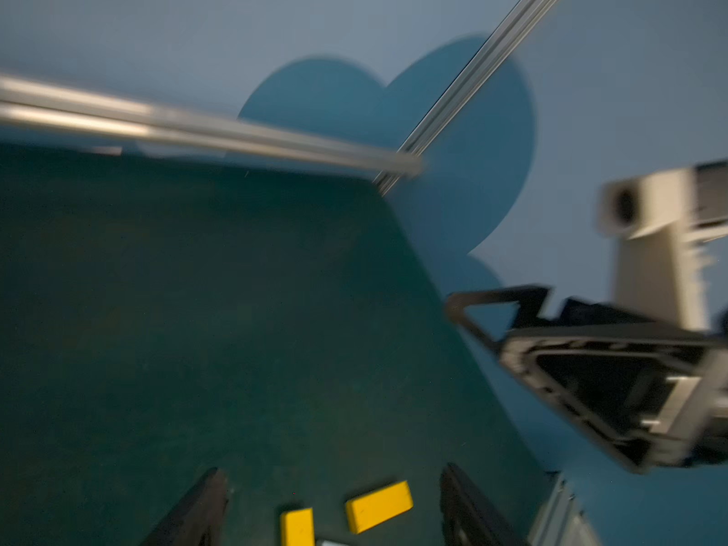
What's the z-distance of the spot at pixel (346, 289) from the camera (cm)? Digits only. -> 49.6
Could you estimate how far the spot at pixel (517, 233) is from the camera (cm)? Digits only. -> 65.0
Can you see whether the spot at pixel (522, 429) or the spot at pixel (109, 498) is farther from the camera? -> spot at pixel (522, 429)
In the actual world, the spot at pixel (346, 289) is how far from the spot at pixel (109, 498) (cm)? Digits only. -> 35.8
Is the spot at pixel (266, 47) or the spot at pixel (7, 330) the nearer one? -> spot at pixel (7, 330)
